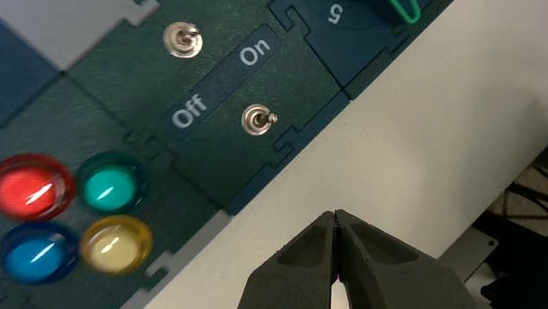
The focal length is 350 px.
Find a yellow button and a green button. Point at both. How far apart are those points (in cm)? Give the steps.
Yellow button: at (117, 238), depth ≈ 16.7 cm
Green button: at (110, 191), depth ≈ 16.3 cm
Offset in the image plane ≈ 2.3 cm
Depth offset = 16.7 − 16.3 = 0.4 cm
Distance = √(offset in the image plane² + depth offset²) = √(2.3² + 0.4²) = 2.3 cm
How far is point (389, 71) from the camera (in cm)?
31.0
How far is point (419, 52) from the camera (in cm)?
31.6
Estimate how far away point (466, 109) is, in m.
0.355
